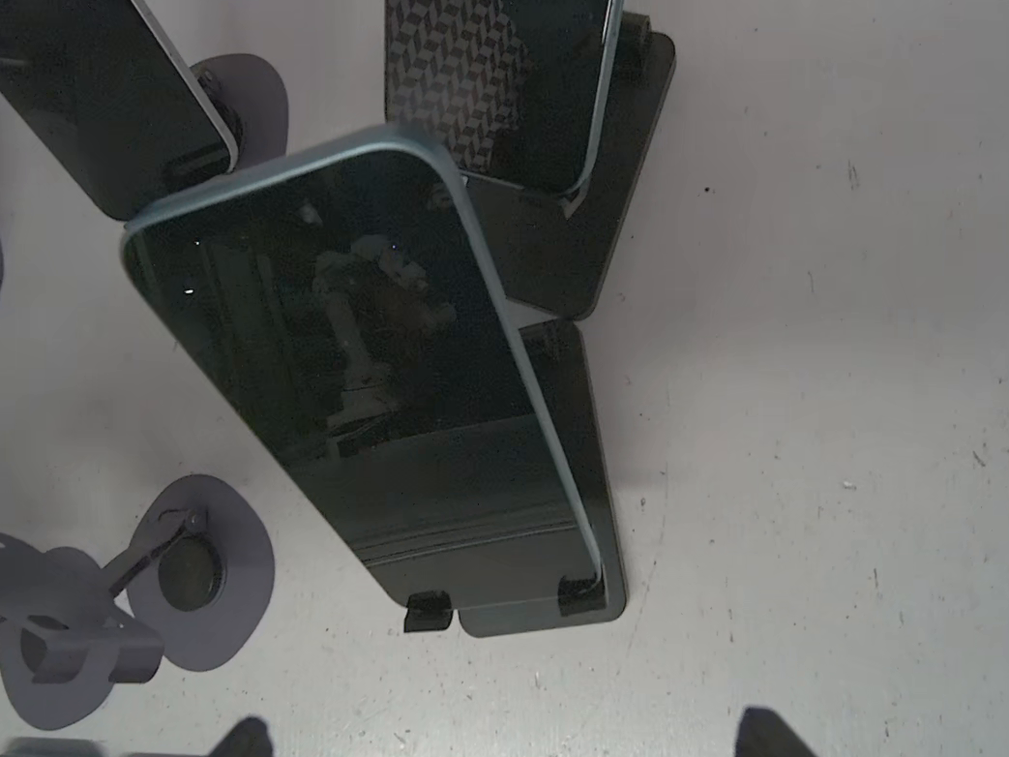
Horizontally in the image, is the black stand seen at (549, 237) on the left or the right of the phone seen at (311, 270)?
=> right
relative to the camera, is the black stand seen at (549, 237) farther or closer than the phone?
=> farther
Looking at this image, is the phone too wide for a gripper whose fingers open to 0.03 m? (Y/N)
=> Y
